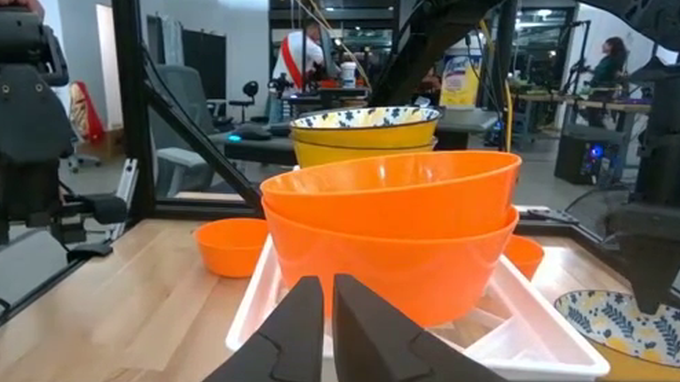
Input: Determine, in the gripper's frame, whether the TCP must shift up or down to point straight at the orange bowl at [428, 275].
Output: down
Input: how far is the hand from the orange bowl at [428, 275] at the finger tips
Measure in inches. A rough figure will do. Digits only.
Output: 3
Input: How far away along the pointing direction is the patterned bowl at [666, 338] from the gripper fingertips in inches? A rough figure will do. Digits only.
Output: 9
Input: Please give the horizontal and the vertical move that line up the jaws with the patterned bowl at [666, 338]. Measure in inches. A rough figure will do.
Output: 13 right; 7 down
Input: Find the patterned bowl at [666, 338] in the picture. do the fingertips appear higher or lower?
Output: higher
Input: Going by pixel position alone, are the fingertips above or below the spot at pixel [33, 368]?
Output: above
